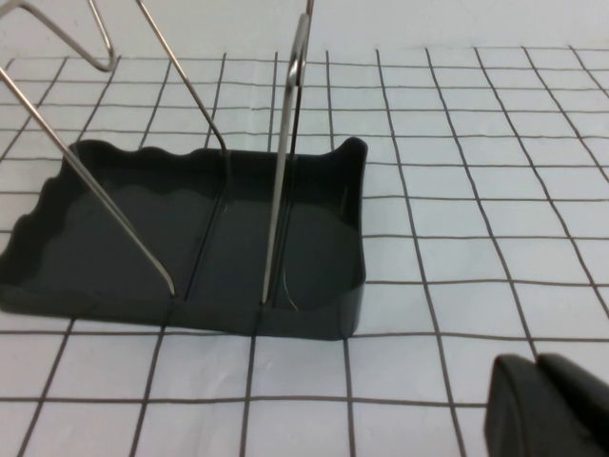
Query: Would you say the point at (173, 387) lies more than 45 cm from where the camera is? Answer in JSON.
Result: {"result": false}
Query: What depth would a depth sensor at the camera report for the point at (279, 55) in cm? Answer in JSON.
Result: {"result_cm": 58.6}
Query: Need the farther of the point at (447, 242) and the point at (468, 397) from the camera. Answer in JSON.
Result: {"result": "point at (447, 242)"}
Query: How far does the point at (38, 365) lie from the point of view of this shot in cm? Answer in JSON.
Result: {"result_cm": 32.1}
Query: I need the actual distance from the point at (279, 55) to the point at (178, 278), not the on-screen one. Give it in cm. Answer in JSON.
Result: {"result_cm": 30.9}
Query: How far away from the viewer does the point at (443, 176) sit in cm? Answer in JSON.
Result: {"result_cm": 46.5}
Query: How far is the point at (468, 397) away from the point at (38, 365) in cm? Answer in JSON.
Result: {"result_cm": 23.8}
